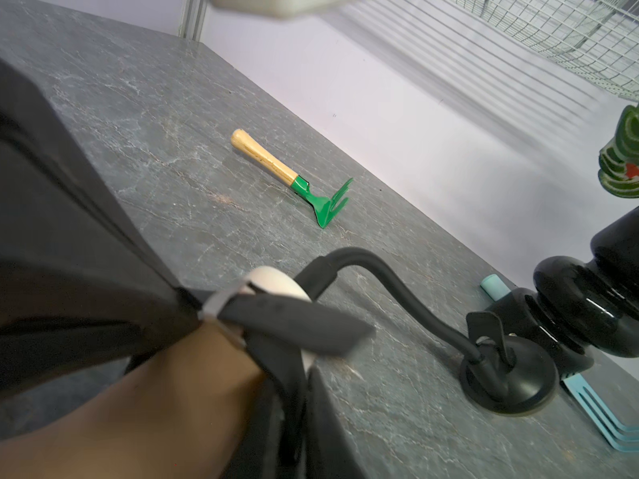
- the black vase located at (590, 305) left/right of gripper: right
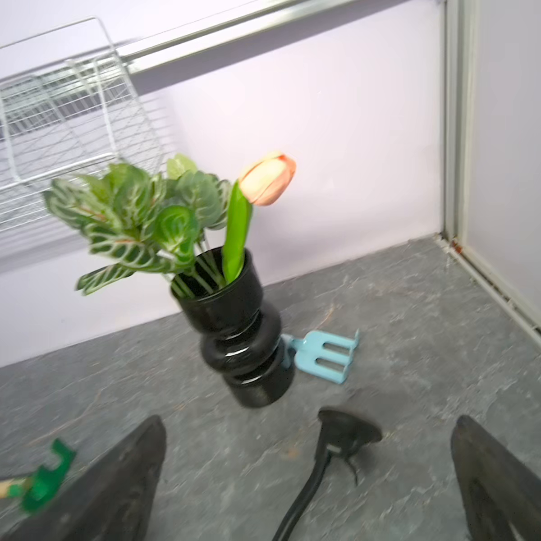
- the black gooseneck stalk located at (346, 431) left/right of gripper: right
